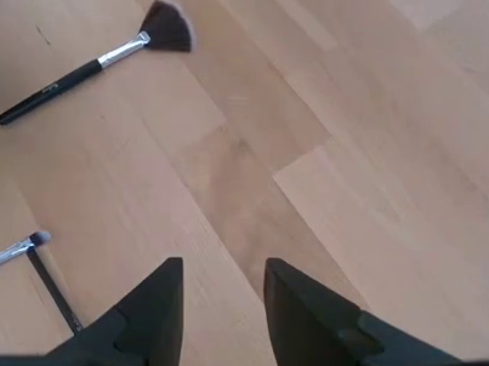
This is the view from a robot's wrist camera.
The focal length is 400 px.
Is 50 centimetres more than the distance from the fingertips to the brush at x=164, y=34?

yep

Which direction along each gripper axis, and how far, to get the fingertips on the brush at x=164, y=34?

2.8 centimetres left; 8.1 centimetres up; 21.8 centimetres forward

